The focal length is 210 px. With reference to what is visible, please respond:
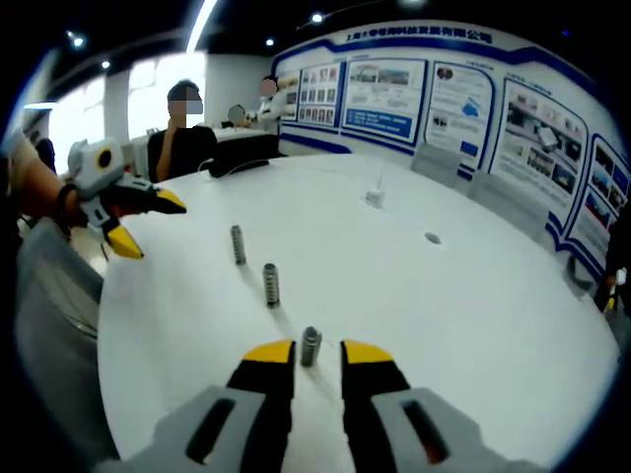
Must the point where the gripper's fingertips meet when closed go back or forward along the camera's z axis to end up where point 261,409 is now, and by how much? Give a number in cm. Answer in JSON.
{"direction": "back", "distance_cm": 7.3}

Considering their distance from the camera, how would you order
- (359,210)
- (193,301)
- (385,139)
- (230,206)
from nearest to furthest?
(193,301)
(230,206)
(359,210)
(385,139)

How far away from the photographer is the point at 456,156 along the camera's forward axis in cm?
139.5

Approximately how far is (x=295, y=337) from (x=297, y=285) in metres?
0.075

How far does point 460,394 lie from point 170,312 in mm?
341

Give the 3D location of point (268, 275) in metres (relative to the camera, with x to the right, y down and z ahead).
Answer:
(-0.049, 0.030, 0.197)

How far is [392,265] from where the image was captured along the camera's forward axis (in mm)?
308

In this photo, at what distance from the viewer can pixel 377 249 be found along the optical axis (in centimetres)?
33.8

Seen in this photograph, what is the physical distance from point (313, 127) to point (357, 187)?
309.4 centimetres

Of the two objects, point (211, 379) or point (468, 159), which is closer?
point (211, 379)

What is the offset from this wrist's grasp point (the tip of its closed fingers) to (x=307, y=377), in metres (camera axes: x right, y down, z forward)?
(-0.015, 0.060, 0.036)

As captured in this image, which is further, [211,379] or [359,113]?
[359,113]

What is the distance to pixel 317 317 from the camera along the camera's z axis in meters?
0.221

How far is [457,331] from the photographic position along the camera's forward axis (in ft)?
0.679

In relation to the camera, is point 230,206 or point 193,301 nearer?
point 193,301

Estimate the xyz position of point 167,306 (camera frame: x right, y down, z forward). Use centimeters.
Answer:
(-18.6, 7.6, 19.7)

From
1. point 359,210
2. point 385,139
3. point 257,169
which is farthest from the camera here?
point 385,139

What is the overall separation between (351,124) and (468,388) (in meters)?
2.946

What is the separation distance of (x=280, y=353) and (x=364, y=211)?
40.5 cm

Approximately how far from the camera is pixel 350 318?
0.223m

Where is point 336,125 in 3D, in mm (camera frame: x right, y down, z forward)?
(262, -1739, 2677)

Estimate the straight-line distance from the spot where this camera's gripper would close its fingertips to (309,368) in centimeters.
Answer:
7.2

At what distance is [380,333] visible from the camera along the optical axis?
20.8cm

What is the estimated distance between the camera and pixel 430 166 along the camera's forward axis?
1.608 metres

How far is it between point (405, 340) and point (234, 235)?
242 mm

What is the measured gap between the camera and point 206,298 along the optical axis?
0.724 feet

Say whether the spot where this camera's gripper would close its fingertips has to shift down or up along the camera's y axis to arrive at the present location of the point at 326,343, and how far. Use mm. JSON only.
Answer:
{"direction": "down", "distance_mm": 39}
